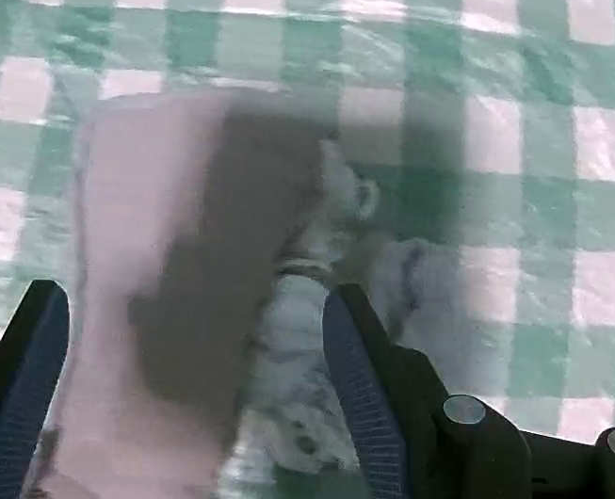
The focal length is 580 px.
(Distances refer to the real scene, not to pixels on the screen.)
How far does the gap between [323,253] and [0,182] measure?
0.158 m

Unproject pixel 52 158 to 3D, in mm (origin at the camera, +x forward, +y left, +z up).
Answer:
(256, 121, 42)

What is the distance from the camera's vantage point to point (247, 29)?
0.264 m

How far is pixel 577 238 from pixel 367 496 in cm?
15.0

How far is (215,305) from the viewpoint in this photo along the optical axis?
21.0 cm

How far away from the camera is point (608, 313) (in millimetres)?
255

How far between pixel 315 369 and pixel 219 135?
0.101 m

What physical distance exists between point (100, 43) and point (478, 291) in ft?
0.715

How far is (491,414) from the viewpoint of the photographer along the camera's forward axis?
8.4cm

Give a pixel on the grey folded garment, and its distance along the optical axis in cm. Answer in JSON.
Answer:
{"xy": [167, 287], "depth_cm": 21.3}

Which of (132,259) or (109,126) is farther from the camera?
(109,126)

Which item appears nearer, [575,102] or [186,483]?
[186,483]

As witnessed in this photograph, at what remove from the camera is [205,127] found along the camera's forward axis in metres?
0.232

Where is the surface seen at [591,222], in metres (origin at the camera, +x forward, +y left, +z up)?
(0.259, -0.139, 0.008)

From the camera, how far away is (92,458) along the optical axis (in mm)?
187

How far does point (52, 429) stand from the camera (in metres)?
0.196

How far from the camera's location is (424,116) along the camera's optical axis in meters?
0.264

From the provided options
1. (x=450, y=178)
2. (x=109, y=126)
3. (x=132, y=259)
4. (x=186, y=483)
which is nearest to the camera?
(x=186, y=483)
